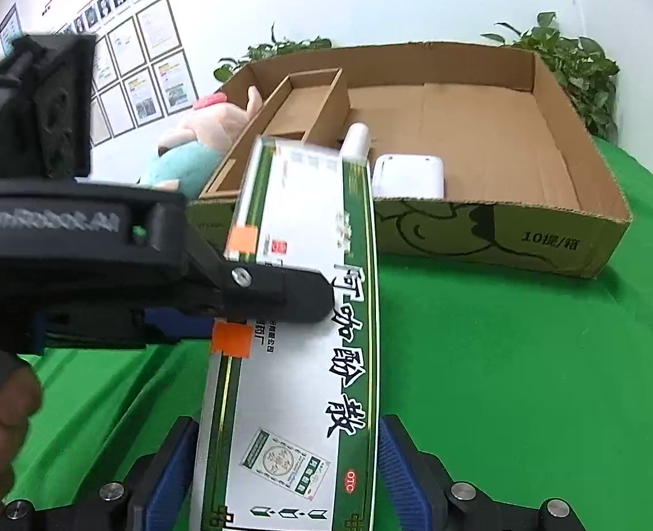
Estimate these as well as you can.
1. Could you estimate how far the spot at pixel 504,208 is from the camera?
~20.8 cm.
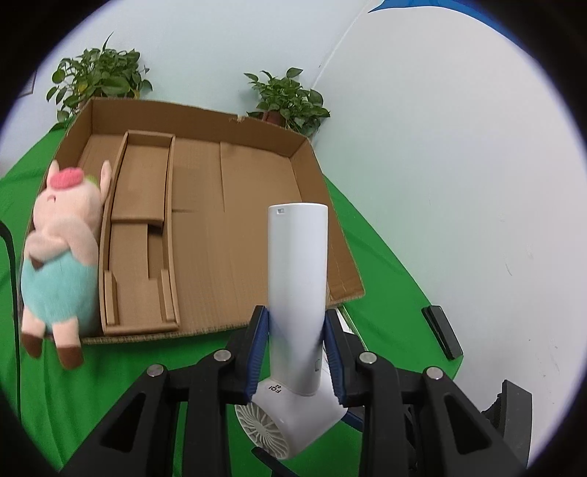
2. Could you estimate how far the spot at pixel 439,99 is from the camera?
~48.7 cm.
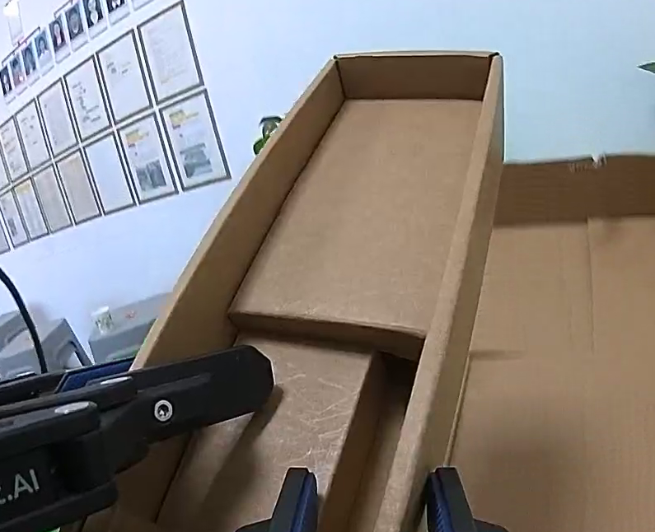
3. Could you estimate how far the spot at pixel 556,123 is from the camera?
~116.4 cm.
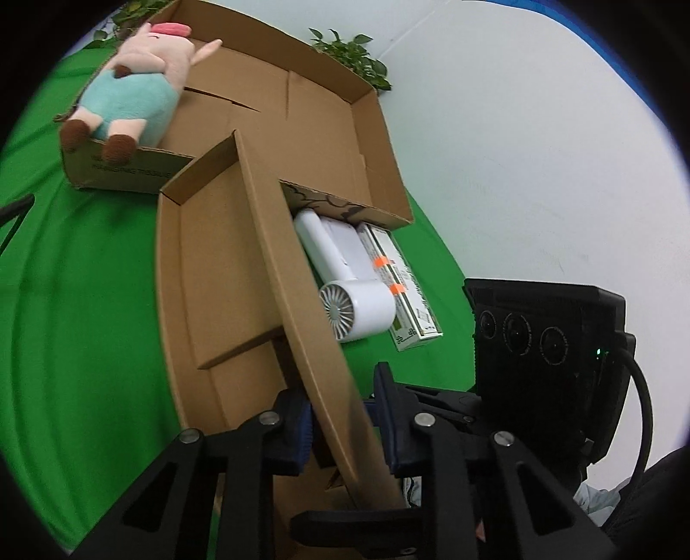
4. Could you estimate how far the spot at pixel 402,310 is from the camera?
~30.6 cm.
